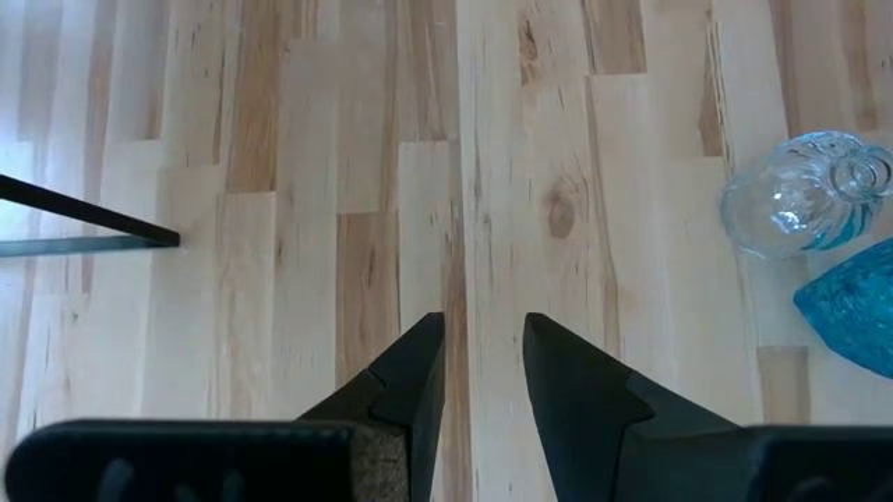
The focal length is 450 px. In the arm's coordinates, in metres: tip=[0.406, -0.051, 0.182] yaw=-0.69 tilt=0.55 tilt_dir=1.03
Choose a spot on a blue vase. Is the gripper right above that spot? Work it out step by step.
Blue vase: at (844, 301)
Where the gripper would land: (492, 341)
Gap right in the image ~ 0.182 m
Gap up in the image ~ 0.019 m
Image right, in the arm's axes = (cos(yaw), sin(yaw)) = (cos(-0.69), sin(-0.69)) = (0.771, -0.637)
Image up, in the arm's axes = (-sin(yaw), cos(yaw)) = (0.637, 0.771)
Move = gap right * image right + gap up * image up = 0.182 * (0.771, -0.637) + 0.019 * (0.637, 0.771) = (0.152, -0.101) m
Goal = tip + move = (0.406, -0.051) + (0.152, -0.101) = (0.558, -0.152) m
Length of the move = sqrt(0.152**2 + (-0.101)**2) = 0.182 m
Lined up (within 0.02 m)? 0.182 >= 0.02, so no
